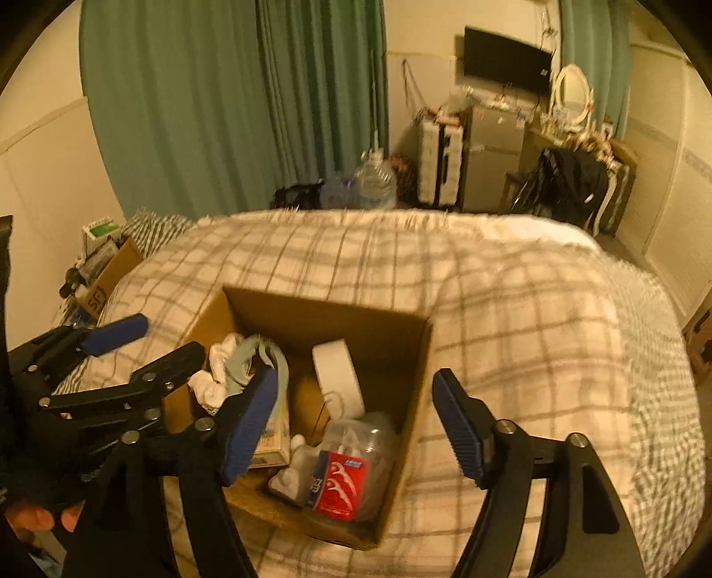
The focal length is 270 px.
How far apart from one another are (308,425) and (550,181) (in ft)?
4.351

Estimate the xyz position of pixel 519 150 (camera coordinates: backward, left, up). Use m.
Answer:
(-1.410, -1.109, 1.000)

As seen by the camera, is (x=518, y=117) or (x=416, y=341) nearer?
(x=416, y=341)

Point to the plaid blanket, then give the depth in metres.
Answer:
[512, 311], 0.273 metres

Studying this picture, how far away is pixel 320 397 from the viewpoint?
285mm

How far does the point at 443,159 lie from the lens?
153.1 cm

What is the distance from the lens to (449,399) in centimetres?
9.2

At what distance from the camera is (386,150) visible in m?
1.931

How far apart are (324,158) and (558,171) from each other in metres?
1.740

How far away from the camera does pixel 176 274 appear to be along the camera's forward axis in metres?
0.373

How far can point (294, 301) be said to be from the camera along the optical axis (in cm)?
24.9

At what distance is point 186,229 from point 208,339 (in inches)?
17.48

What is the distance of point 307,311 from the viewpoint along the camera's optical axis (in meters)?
0.253

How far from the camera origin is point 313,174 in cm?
215.0

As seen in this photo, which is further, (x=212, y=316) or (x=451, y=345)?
(x=451, y=345)

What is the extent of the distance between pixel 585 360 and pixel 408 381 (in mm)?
200

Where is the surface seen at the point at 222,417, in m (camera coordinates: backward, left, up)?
(-0.077, 0.044, -0.040)

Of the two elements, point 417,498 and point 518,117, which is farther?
point 518,117
